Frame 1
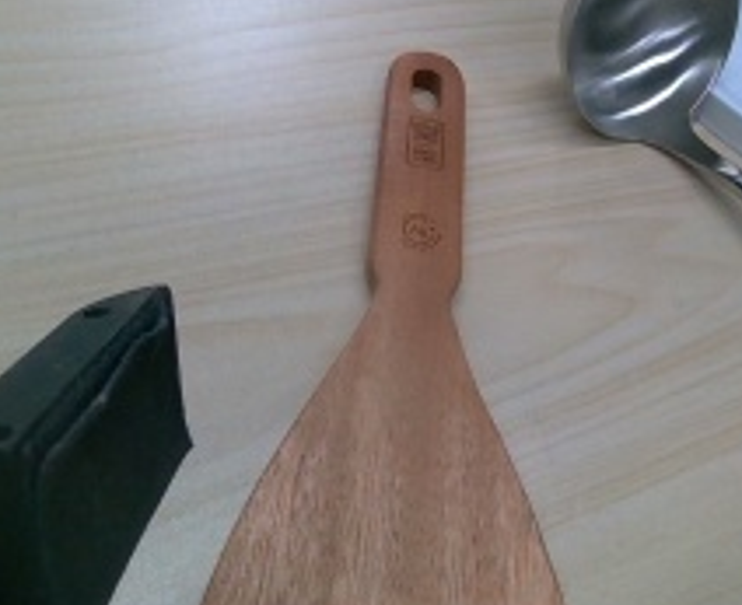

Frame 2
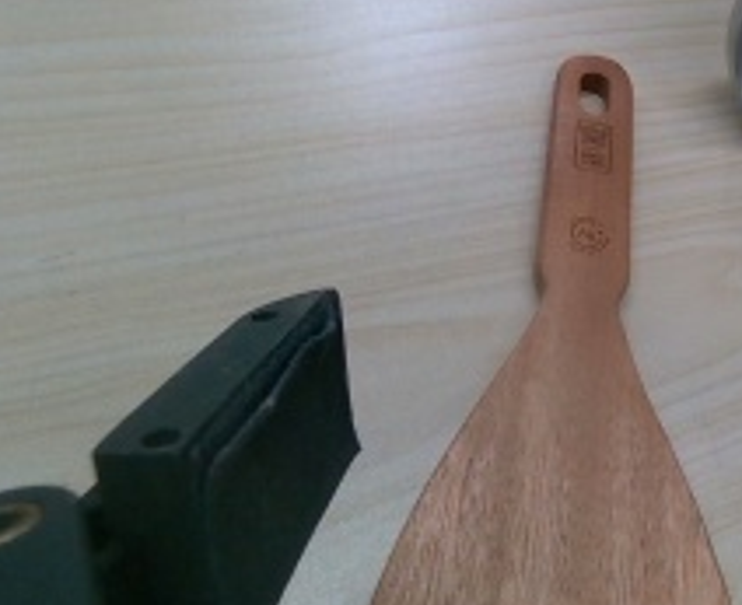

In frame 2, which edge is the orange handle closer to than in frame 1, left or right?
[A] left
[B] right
[B] right
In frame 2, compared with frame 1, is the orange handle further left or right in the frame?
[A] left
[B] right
[B] right
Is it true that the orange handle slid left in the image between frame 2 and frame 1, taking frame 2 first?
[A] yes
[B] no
[A] yes
